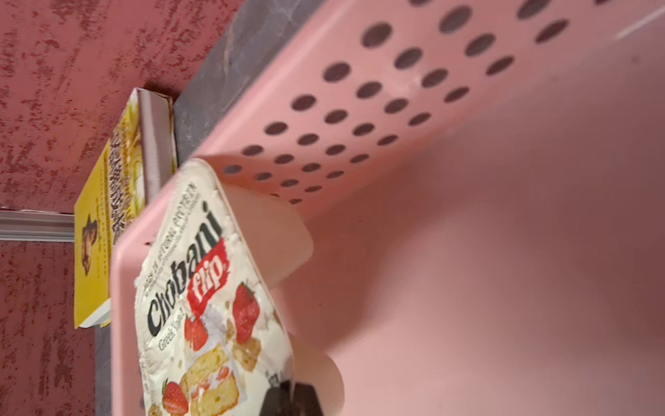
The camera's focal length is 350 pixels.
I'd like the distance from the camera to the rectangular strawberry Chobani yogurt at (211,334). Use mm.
121

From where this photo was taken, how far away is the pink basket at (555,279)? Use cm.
12.4

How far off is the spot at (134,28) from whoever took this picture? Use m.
0.292

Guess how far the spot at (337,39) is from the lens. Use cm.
9.5

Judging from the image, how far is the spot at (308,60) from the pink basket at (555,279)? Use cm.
10.2

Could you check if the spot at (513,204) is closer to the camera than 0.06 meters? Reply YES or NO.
NO.

